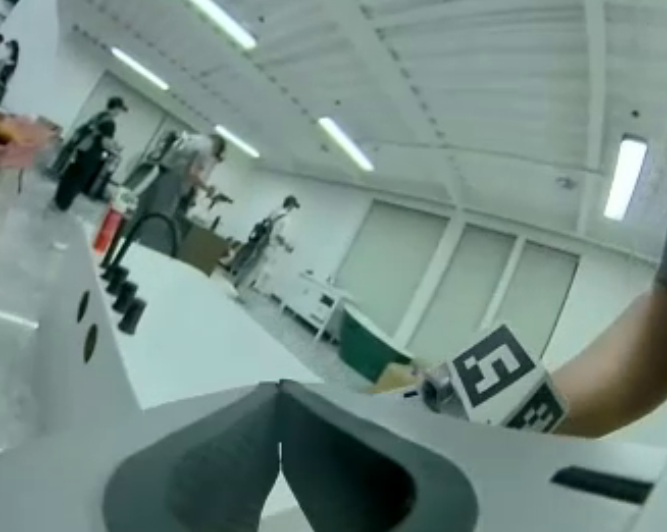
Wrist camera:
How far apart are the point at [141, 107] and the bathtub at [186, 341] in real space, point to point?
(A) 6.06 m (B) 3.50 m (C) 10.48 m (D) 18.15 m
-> (A)
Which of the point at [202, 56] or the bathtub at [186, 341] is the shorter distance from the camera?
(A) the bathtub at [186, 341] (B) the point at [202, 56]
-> (A)
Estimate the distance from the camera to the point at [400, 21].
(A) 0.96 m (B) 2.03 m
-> (B)
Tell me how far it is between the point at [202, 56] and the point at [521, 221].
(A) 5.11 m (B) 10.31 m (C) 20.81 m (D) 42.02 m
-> (A)
